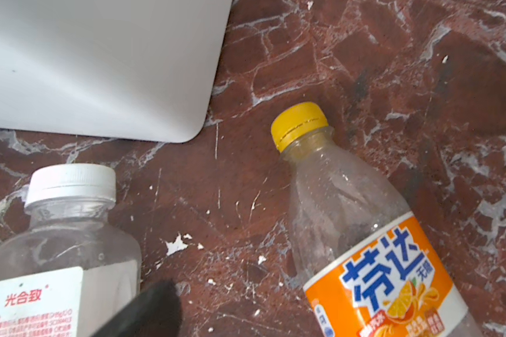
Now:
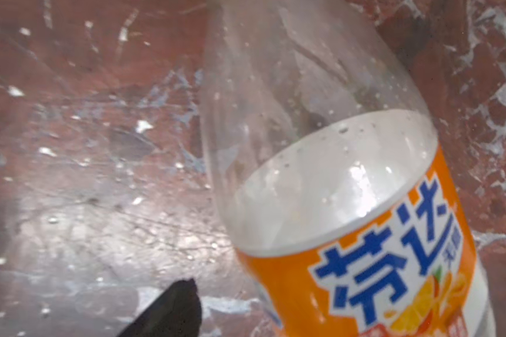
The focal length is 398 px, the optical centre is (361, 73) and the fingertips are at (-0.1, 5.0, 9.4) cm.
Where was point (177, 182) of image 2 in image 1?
[280, 297]
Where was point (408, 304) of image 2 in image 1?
[396, 297]
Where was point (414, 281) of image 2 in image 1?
[397, 283]
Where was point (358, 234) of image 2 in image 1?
[361, 252]
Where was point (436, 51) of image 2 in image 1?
[428, 186]
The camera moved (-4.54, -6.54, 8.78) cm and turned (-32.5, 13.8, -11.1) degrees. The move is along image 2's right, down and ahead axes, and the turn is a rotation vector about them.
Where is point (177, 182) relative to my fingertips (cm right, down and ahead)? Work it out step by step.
Match in image 1: (280, 297)
Lens distortion: small, but non-square pixels can throw off triangulation
Depth by eye ≈ 13.6 cm
Right of the camera ≈ -6.3 cm
Down from the camera ≈ 3.5 cm
From the fingertips = (right, down, depth) - fingertips = (-6.3, 3.5, 13.6) - (-0.1, 5.0, 9.4) = (-6.2, -1.5, 4.2) cm
Is that point where the fingertips would close? no
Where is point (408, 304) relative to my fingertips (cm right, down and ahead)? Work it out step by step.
Match in image 1: (396, 297)
Lens distortion: small
Without the rotation = (396, 297) rotated by (32.5, -13.8, 11.1) degrees = (281, 46)
Parallax in y = 46 - 304 = -258 px
Pixels from centre = 46 - 73 = -27 px
Depth = (focal length × move down - pixels from centre × move ahead) / parallax = (398 × (-6.54) - (-27) × 8.78) / (-258) = (-2602.92 - (-237.06)) / (-258) = -2365.86 / (-258) = 9.2 cm
Right of the camera ≈ 1.1 cm
Down from the camera ≈ 5.0 cm
From the fingertips = (right, down, depth) - fingertips = (1.1, 5.0, 9.2) - (-0.1, 5.0, 9.4) = (1.2, 0.0, -0.2) cm
Is that point where the fingertips would close? yes
